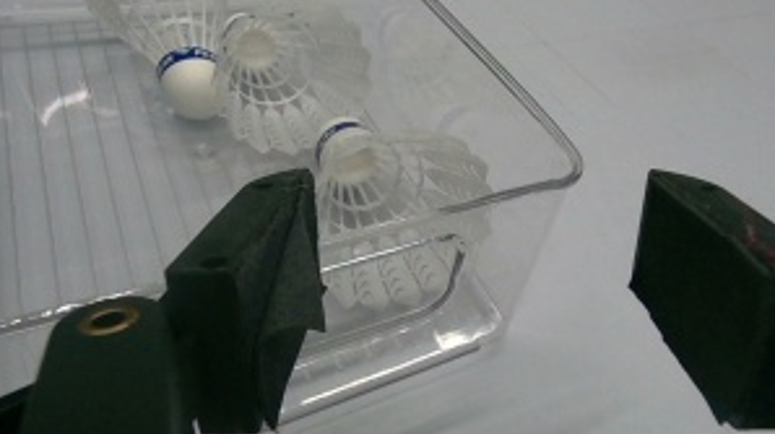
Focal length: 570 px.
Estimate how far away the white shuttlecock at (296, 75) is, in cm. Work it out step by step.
Actual span ≈ 6.1 cm
Endpoints: (217, 75), (367, 75)
Apparent span = 367 - 217 = 150 px
Depth = focal length · actual span / apparent span = 570 · 6.1 / 150 = 23.2 cm
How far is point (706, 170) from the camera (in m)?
0.29
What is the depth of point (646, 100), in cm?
32.7
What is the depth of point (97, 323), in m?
0.07
